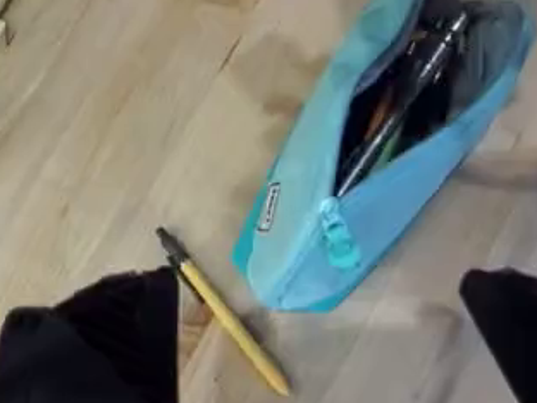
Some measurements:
What's the end-to-end length of the bag at 315,240? Round it. Answer: roughly 23 cm
Is the bag at 315,240's width under 17 cm? Write 1 for yes and 0 for no. Answer: 1
Based on this photo, what's the distance between the bag at 315,240 and the yellow pen at 255,352? Round it. Answer: roughly 11 cm
Which is farther from the spot the photo was taken from, the bag at 315,240 or the yellow pen at 255,352? Answer: the yellow pen
